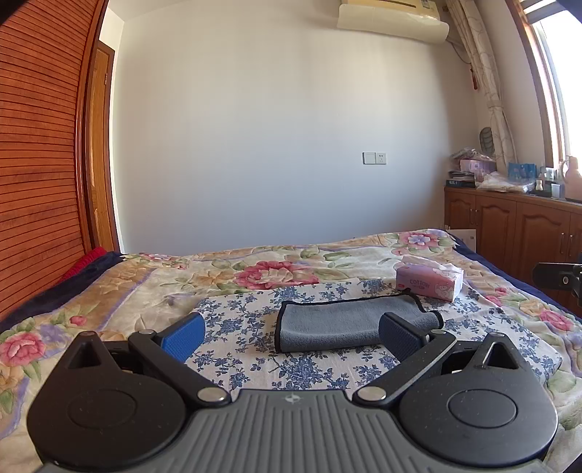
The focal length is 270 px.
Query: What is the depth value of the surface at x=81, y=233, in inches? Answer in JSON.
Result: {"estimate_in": 31.3}
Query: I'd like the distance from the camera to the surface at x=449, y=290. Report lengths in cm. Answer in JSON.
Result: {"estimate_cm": 54.1}
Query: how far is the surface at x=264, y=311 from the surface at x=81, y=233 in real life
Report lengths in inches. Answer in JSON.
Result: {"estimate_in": 31.4}
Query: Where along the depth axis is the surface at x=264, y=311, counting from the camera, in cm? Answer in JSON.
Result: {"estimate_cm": 59.3}
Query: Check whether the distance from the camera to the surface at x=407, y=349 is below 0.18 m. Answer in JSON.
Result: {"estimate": true}
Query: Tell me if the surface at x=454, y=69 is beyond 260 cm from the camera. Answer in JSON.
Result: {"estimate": false}
